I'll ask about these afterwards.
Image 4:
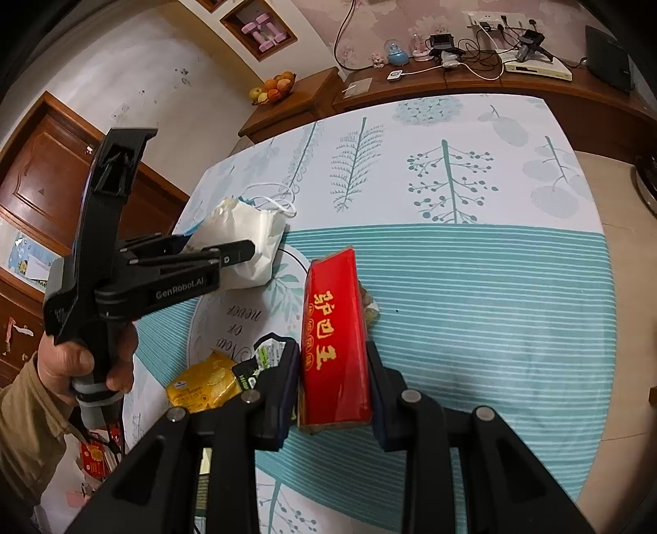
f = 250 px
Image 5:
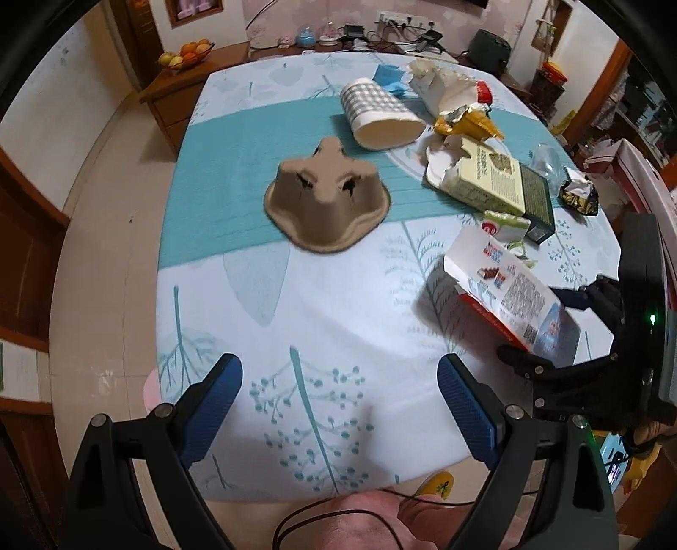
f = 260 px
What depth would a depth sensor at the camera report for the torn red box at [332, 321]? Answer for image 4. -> 111 mm
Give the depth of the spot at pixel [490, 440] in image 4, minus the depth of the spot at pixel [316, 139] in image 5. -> -208 mm
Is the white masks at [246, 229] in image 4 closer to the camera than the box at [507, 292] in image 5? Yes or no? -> No
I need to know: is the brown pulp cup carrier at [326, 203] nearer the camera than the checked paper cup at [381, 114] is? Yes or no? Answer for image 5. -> Yes
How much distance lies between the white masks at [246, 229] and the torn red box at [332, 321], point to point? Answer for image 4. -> 149 mm
